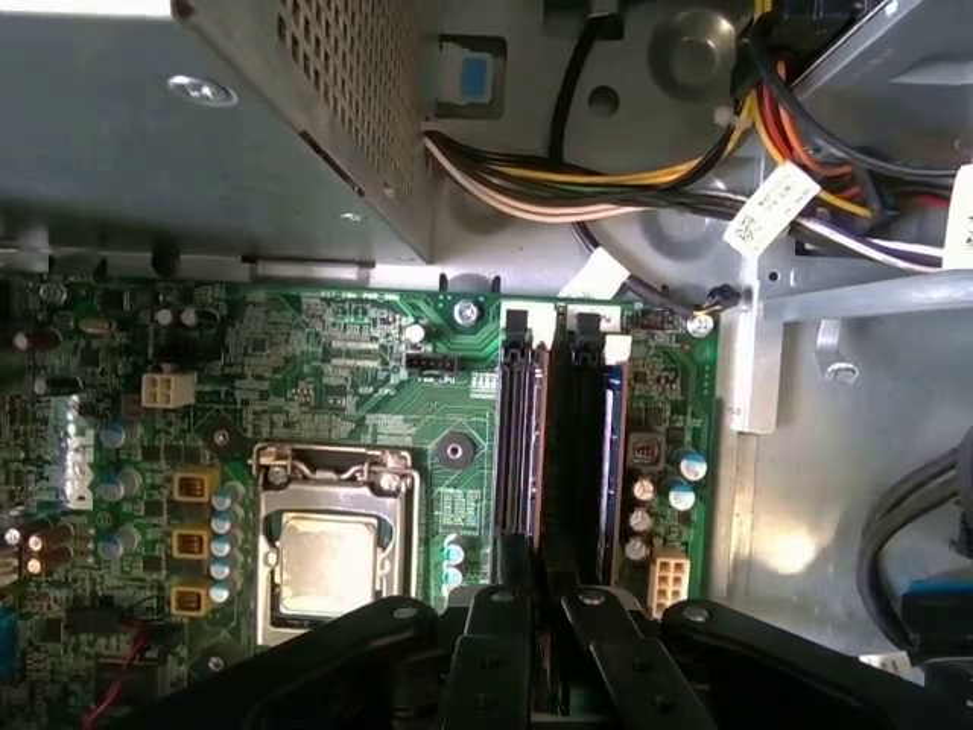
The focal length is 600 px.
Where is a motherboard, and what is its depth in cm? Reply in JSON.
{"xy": [240, 463], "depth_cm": 19.1}
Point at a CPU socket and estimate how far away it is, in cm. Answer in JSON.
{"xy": [339, 505], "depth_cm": 18.7}
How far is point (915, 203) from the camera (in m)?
0.177
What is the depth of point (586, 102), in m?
0.192
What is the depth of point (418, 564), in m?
0.191
